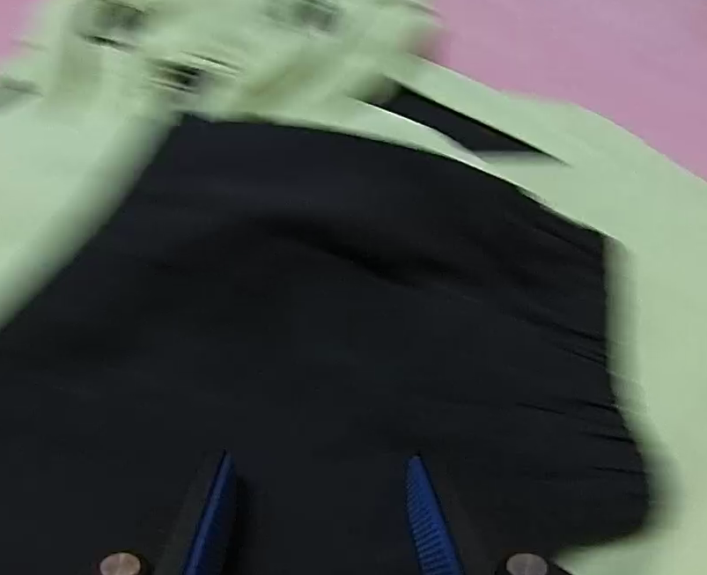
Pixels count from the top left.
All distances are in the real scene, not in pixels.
The direct distance between pixel (609, 239) and pixel (88, 92) works out to 9.4 in.
Pixel (477, 162) sits 8.2 in from the camera.
Looking through the camera, pixel (611, 116) is about 10.3 in away.
